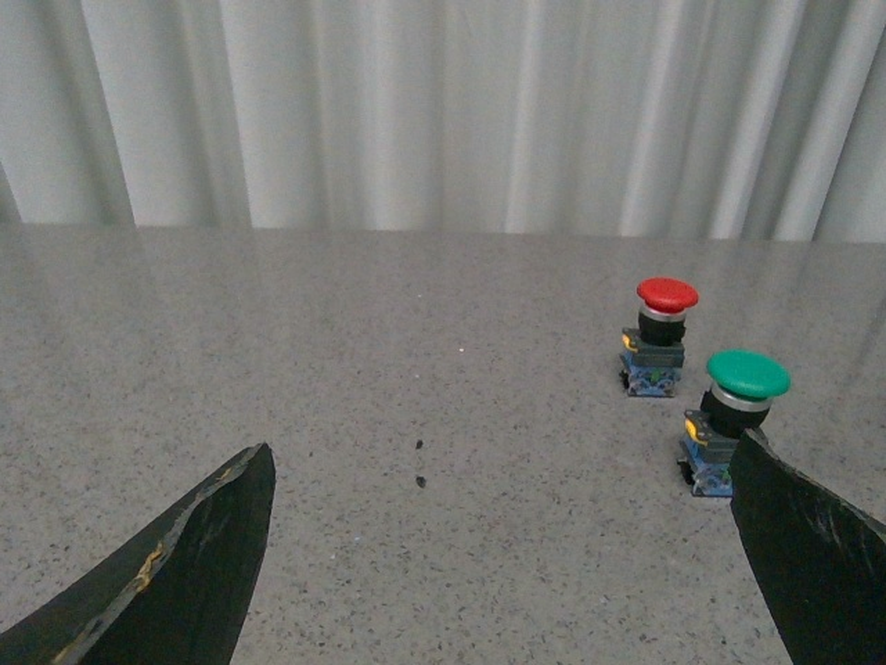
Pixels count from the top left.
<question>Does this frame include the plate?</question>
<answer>nope</answer>
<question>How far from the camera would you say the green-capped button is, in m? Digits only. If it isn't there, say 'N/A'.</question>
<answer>0.272</answer>
